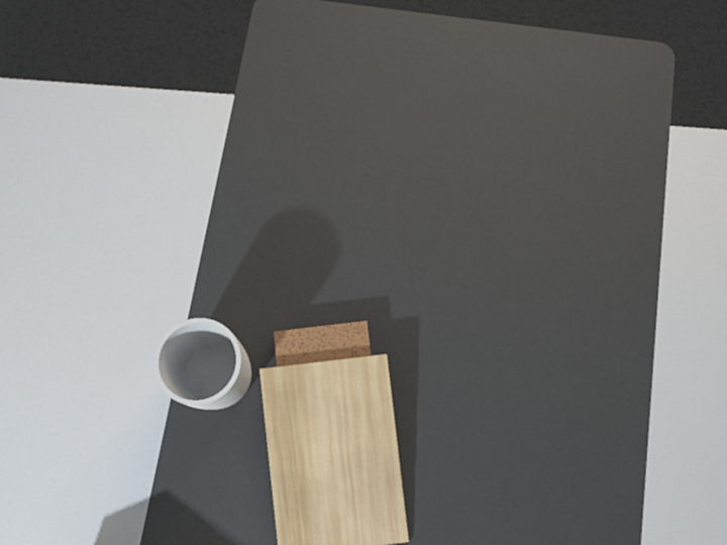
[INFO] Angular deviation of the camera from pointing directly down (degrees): 15 degrees
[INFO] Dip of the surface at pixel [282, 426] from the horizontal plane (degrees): 10 degrees
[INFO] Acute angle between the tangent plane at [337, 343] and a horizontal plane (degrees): 0 degrees
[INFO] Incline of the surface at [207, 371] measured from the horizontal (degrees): 0 degrees
